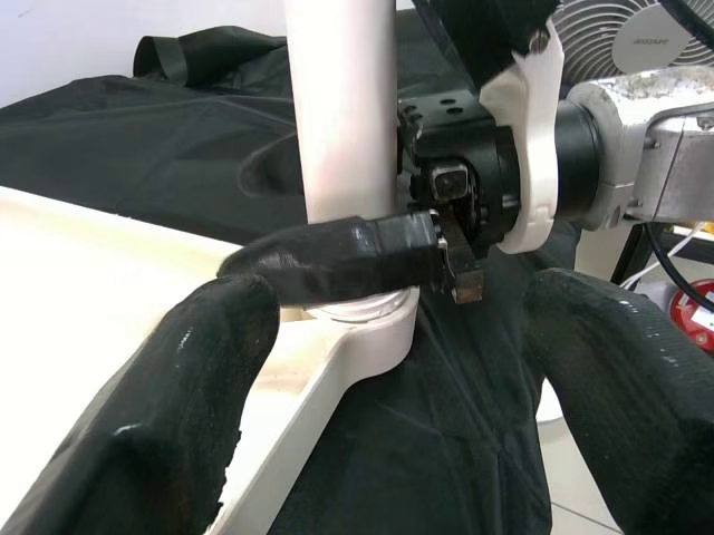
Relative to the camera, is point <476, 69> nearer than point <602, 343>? no
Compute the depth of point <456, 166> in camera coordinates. 0.144 m
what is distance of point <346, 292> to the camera 0.141 m
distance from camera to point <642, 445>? 0.064 m
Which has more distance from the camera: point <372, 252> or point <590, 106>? point <590, 106>
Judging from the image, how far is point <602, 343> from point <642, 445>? 0.015 m
